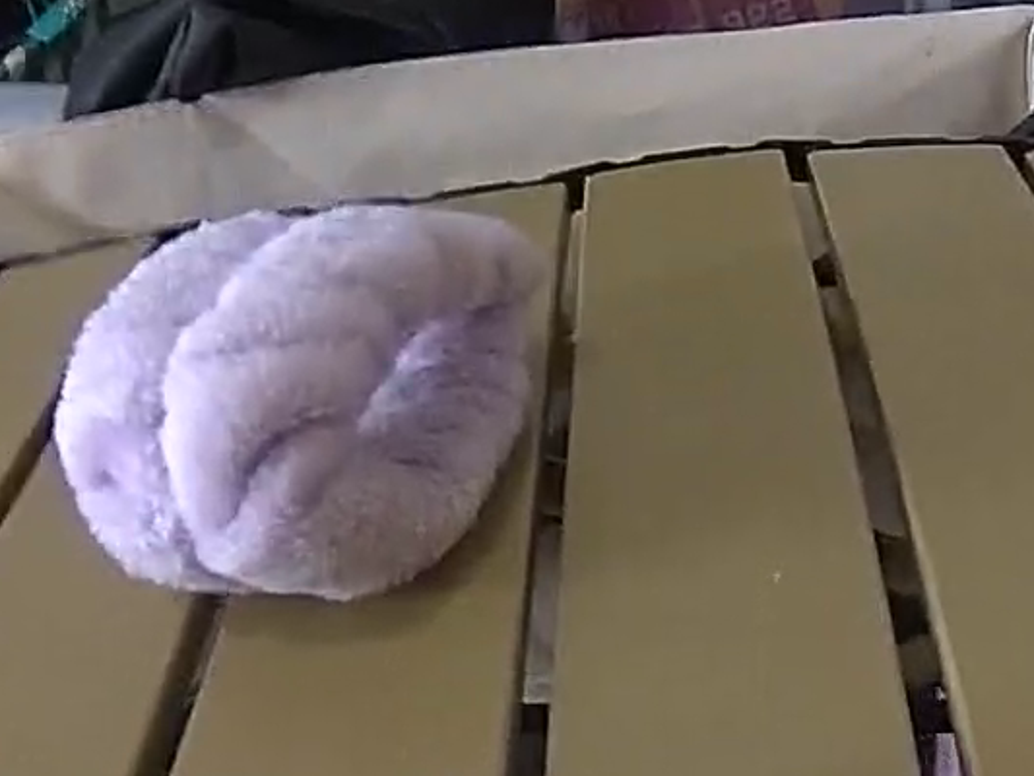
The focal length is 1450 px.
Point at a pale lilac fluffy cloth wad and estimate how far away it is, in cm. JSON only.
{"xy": [295, 402], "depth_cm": 20.9}
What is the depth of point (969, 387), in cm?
27.4
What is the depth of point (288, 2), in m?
0.411
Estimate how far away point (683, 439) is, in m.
0.274
